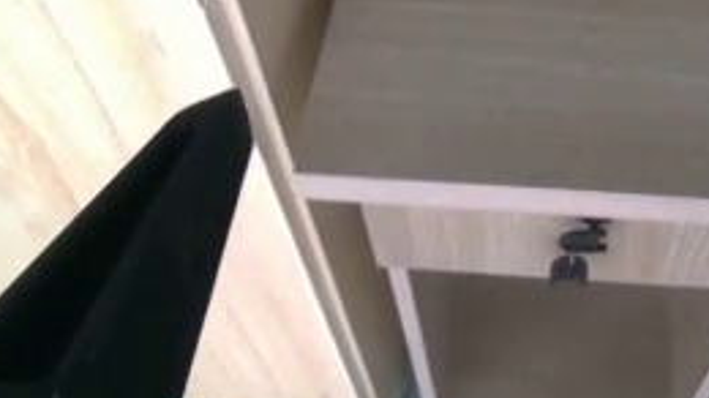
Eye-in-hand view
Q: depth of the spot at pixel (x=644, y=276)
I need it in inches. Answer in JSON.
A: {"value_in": 22.6}
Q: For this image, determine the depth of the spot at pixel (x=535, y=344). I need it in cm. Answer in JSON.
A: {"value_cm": 102.5}
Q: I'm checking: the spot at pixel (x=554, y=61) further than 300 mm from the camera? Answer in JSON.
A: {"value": true}
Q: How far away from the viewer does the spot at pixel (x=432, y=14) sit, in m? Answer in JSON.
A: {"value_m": 0.546}
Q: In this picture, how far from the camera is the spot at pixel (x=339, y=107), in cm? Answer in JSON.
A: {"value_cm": 51.8}
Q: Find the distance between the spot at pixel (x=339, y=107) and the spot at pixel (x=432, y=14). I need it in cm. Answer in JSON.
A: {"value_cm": 8.5}
